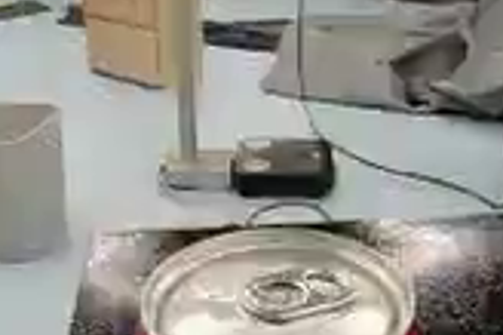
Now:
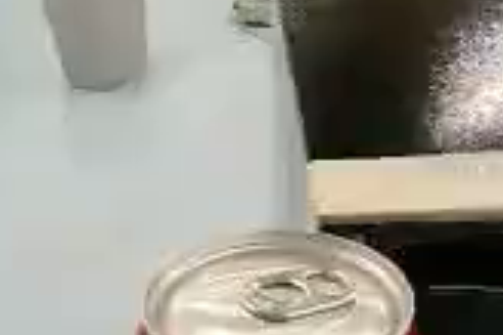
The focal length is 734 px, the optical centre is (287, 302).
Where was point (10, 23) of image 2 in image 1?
out of view
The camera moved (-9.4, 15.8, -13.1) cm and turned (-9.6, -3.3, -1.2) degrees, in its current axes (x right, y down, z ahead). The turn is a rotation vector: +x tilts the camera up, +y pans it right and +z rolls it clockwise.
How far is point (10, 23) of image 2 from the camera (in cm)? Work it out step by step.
In image 1: out of view, so can't triangulate
Estimated depth ≈ 261.8 cm
